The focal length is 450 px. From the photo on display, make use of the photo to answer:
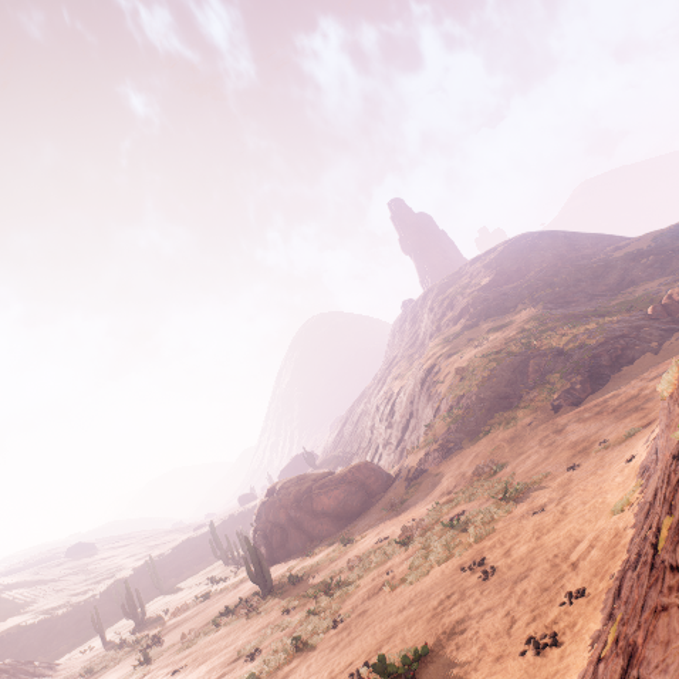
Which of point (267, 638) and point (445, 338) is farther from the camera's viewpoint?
point (445, 338)

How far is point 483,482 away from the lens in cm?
2248

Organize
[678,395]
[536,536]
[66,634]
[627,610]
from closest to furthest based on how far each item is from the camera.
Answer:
1. [627,610]
2. [678,395]
3. [536,536]
4. [66,634]

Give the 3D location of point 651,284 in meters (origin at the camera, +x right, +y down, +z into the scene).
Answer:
(33.67, -5.90, 47.09)

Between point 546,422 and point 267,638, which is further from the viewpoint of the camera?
point 546,422

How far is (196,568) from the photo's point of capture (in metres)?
67.3

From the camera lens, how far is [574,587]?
8.88 metres

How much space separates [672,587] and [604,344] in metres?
33.7

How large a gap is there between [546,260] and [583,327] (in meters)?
31.7

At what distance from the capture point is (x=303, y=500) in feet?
111

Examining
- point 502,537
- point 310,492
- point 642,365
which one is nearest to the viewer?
point 502,537

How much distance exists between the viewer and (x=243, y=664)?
52.0 ft

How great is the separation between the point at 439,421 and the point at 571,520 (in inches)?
963

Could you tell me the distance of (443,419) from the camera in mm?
35212

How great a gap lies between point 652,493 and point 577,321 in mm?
36091

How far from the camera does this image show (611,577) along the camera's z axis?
811cm

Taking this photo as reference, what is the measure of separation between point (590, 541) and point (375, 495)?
24358 millimetres

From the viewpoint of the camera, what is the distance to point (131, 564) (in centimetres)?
7465

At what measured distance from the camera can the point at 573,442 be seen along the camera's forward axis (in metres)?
20.8

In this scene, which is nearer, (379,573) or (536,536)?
(536,536)

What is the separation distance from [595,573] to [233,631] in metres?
17.2

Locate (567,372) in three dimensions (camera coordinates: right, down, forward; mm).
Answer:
(16665, 2394, 32503)

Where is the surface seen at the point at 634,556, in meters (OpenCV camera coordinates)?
(4.97, 3.62, 7.65)
